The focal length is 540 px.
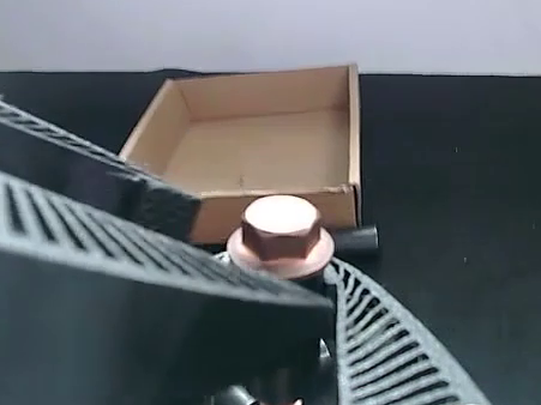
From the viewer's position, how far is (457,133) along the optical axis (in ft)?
1.264

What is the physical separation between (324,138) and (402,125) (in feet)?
0.200

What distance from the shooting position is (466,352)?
250mm

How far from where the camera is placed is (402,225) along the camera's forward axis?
0.322 m

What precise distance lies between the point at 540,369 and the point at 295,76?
0.277 meters

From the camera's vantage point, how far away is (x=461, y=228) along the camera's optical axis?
31.2 centimetres

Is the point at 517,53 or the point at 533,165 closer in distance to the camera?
the point at 533,165

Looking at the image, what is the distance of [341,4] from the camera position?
0.455 meters

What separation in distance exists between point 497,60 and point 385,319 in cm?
40.4

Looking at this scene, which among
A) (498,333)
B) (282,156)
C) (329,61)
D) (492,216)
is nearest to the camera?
(498,333)

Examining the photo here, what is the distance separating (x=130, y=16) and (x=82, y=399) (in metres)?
0.510

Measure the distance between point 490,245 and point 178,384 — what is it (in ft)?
0.841

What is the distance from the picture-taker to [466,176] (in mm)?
346

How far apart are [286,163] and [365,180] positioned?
6.2 centimetres

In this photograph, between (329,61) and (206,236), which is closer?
(206,236)

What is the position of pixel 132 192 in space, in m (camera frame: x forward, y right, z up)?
(0.113, -0.028, 0.002)

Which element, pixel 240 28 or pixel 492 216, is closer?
pixel 492 216

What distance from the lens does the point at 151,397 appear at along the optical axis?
0.253ft

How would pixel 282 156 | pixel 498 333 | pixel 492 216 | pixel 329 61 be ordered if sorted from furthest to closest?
pixel 329 61, pixel 282 156, pixel 492 216, pixel 498 333

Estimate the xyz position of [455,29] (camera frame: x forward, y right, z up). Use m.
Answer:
(0.439, 0.154, 0.145)

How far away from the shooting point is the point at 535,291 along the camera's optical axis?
0.881ft

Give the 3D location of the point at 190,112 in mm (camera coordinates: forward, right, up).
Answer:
(460, -68, 77)

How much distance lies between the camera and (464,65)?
0.455 meters
